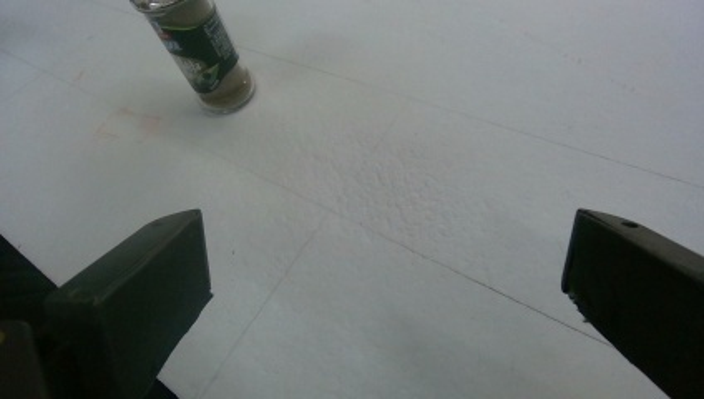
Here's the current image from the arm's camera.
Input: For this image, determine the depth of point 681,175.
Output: 176 millimetres.
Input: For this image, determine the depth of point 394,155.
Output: 208 millimetres.
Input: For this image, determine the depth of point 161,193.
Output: 220 millimetres.
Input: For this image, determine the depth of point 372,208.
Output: 192 millimetres.
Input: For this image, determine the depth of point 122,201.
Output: 221 millimetres.
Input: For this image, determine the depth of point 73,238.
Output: 212 millimetres.
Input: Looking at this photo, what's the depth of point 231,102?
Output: 241 millimetres.
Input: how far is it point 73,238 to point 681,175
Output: 330 millimetres.
